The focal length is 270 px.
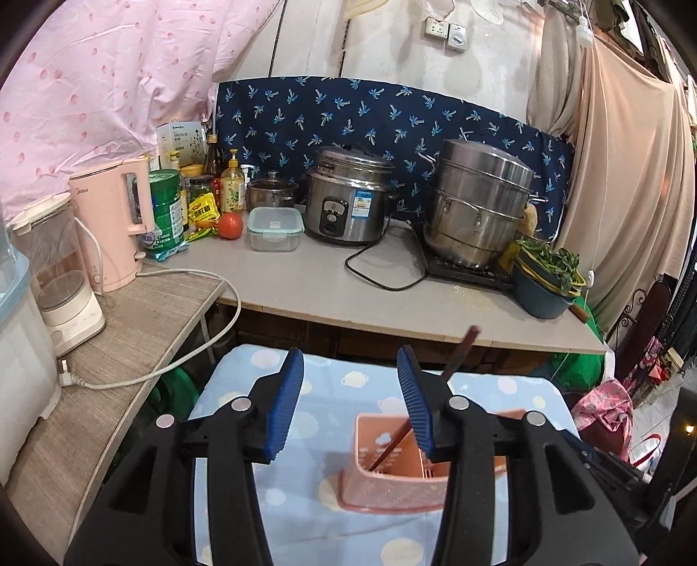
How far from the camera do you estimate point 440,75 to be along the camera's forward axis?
772mm

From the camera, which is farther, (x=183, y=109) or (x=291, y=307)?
(x=183, y=109)

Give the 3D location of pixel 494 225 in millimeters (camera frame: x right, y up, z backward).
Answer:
(363, 142, -591)

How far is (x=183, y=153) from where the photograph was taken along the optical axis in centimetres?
72.1

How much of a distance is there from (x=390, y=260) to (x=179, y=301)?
1.773ft

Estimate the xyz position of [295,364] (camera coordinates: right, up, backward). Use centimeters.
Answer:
(-2.3, -3.4, -10.6)

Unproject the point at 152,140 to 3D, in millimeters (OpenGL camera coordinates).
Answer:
(-635, 456, -596)

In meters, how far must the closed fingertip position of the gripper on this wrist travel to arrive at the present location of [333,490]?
0.254

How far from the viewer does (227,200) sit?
0.776 m

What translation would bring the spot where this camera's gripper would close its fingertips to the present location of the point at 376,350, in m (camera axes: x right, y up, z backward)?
(0.059, -0.114, -0.443)

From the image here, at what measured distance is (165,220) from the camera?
1.670 feet

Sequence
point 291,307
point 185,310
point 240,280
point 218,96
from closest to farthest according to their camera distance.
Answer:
point 185,310
point 291,307
point 240,280
point 218,96

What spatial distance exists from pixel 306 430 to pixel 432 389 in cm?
30.7

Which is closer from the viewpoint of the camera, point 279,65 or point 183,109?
point 183,109

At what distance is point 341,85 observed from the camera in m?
0.743

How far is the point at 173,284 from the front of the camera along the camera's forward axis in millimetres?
441

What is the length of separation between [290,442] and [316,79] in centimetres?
101.6

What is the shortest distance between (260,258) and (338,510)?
0.557 m

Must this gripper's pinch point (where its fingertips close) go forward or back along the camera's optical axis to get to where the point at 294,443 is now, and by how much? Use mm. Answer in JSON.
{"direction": "forward", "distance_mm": 175}

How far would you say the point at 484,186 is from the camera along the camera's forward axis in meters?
0.556

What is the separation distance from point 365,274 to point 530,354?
1.945 feet

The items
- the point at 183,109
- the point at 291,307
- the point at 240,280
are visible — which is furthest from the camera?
the point at 183,109

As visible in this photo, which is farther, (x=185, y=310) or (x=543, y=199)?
(x=543, y=199)

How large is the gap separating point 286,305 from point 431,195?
18.85 inches

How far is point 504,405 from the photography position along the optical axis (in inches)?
15.24

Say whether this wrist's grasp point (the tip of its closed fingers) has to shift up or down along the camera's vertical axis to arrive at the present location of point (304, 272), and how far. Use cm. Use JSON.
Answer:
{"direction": "up", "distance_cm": 5.7}

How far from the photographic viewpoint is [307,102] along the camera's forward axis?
785 mm
